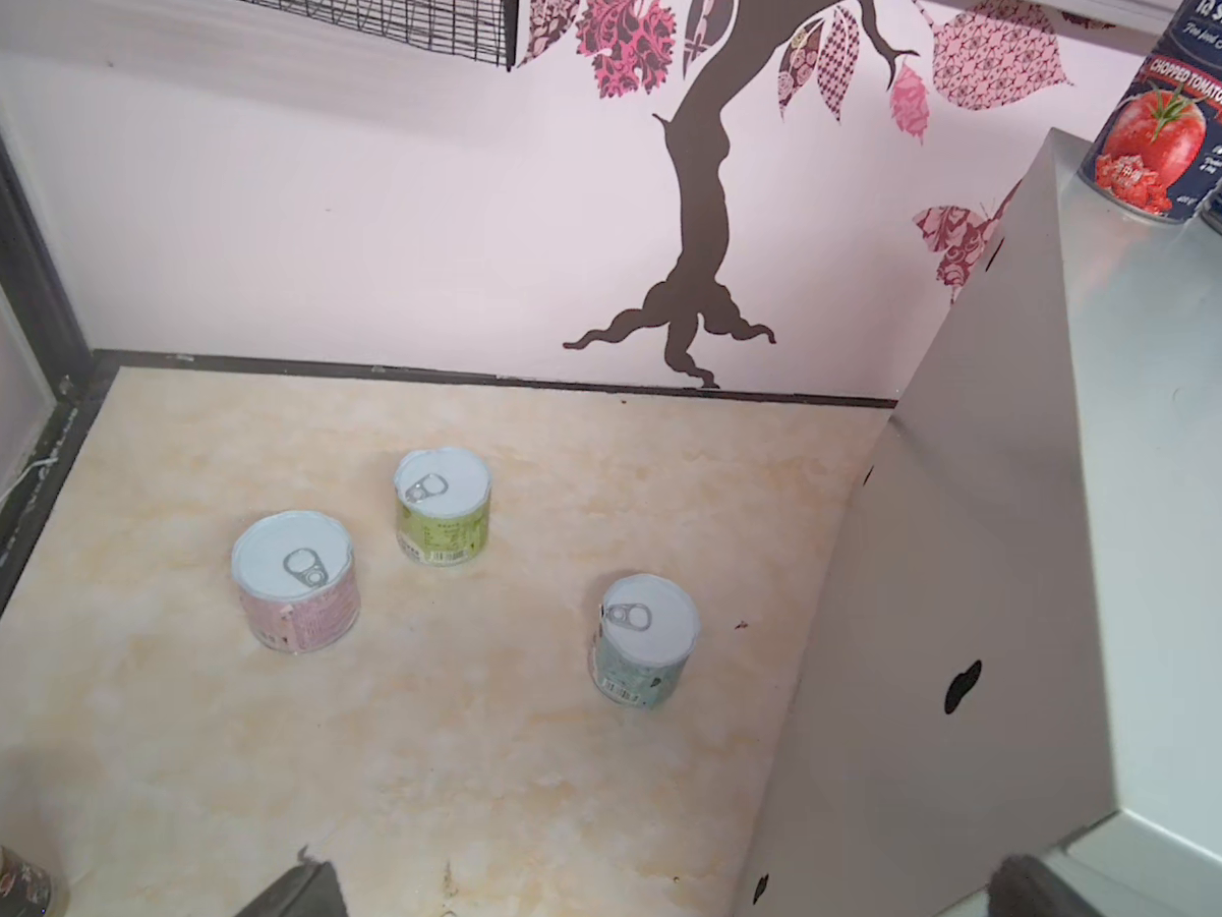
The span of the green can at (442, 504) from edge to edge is 6.8 cm.
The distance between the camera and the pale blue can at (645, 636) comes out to 49.0 cm.
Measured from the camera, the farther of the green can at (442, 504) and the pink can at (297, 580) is the green can.
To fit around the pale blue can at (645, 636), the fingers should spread 7.0 cm.
